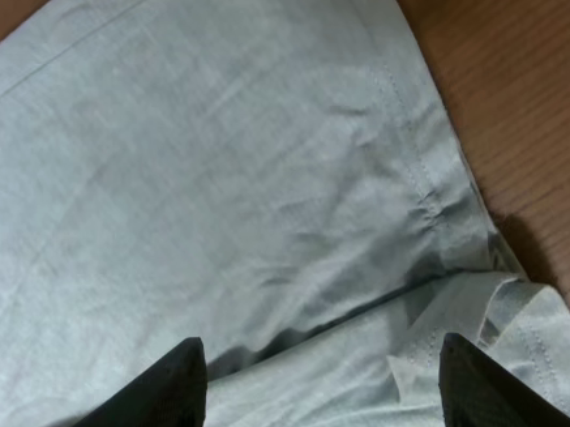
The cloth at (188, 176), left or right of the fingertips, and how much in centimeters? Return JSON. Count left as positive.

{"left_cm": 6.1}

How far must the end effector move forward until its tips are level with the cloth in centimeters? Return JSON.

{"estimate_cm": 11.1}

